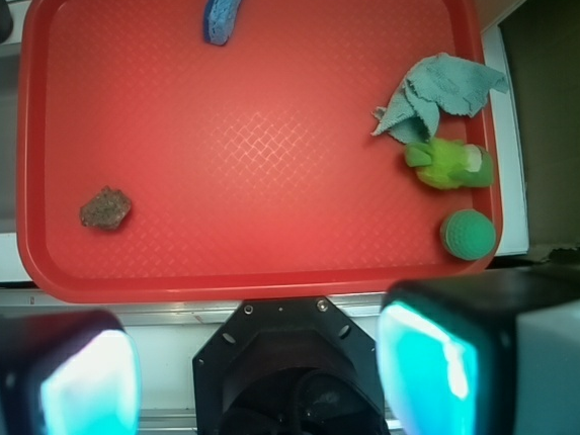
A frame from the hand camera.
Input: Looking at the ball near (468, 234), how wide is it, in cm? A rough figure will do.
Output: roughly 4 centimetres
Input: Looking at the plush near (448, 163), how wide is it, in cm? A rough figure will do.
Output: roughly 4 centimetres
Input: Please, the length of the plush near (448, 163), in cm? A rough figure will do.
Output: roughly 7 centimetres
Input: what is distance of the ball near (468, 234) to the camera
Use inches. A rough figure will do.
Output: roughly 10 inches
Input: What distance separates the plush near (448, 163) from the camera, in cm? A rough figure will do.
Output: roughly 26 centimetres
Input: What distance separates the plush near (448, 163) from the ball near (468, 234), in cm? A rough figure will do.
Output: roughly 6 centimetres
